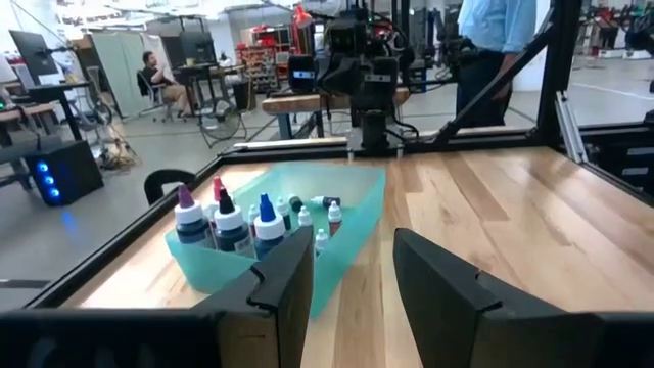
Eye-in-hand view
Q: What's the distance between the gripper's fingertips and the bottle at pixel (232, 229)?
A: Approximately 248 millimeters.
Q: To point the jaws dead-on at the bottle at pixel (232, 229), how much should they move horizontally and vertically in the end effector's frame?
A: Left: 108 millimeters; down: 98 millimeters.
